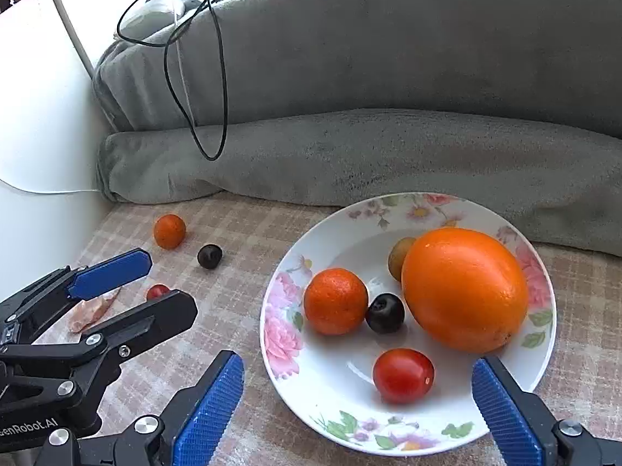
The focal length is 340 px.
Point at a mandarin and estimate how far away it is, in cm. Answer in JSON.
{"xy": [334, 299], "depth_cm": 19.5}
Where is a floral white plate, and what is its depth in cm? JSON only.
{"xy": [331, 403], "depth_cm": 17.3}
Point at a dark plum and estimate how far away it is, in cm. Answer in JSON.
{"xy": [209, 255], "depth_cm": 28.2}
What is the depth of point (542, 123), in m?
0.204
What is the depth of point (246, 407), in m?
0.205
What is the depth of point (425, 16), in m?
0.181
